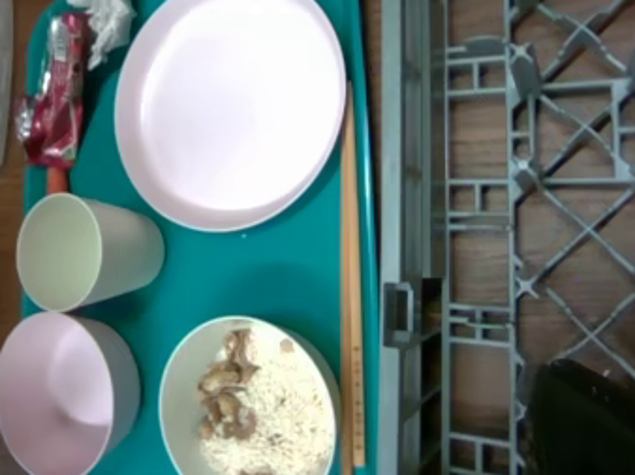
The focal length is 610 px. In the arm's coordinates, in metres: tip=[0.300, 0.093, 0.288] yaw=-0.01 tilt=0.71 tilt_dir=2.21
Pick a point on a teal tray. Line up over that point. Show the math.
Teal tray: at (260, 273)
Going straight down, the gripper lands at: (476, 282)
Gap right in the image ≈ -0.144 m
Gap up in the image ≈ 0.002 m
Image right, in the arm's axes = (cos(yaw), sin(yaw)) = (cos(-0.01), sin(-0.01)) = (1.000, -0.010)
Image up, in the arm's axes = (-sin(yaw), cos(yaw)) = (0.010, 1.000)
Move = gap right × image right + gap up × image up = -0.144 × (1.000, -0.010) + 0.002 × (0.010, 1.000) = (-0.144, 0.003) m
Target = tip + move = (0.300, 0.093) + (-0.144, 0.003) = (0.156, 0.096) m
Length of the move = √((-0.144)² + 0.003²) = 0.144 m
Lined up already (within 0.02 m)? 0.144 ≥ 0.02, so no
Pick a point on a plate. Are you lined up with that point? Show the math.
Plate: at (232, 89)
Going straight down, the gripper lands at: (476, 282)
Gap right in the image ≈ -0.167 m
Gap up in the image ≈ 0.134 m
Image right, in the arm's axes = (cos(yaw), sin(yaw)) = (cos(-0.01), sin(-0.01)) = (1.000, -0.010)
Image up, in the arm's axes = (-sin(yaw), cos(yaw)) = (0.010, 1.000)
Move = gap right × image right + gap up × image up = -0.167 × (1.000, -0.010) + 0.134 × (0.010, 1.000) = (-0.166, 0.136) m
Target = tip + move = (0.300, 0.093) + (-0.166, 0.136) = (0.134, 0.229) m
Length of the move = √((-0.166)² + 0.136²) = 0.215 m
Lined up (within 0.02 m)? 0.215 ≥ 0.02, so no
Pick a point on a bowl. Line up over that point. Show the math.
Bowl: at (68, 385)
Going straight down, the gripper lands at: (476, 282)
Gap right in the image ≈ -0.318 m
Gap up in the image ≈ -0.095 m
Image right, in the arm's axes = (cos(yaw), sin(yaw)) = (cos(-0.01), sin(-0.01)) = (1.000, -0.010)
Image up, in the arm's axes = (-sin(yaw), cos(yaw)) = (0.010, 1.000)
Move = gap right × image right + gap up × image up = -0.318 × (1.000, -0.010) + (-0.095) × (0.010, 1.000) = (-0.319, -0.092) m
Target = tip + move = (0.300, 0.093) + (-0.319, -0.092) = (-0.019, 0.001) m
Length of the move = √((-0.319)² + (-0.092)²) = 0.332 m
Lined up already (within 0.02 m)? 0.332 ≥ 0.02, so no
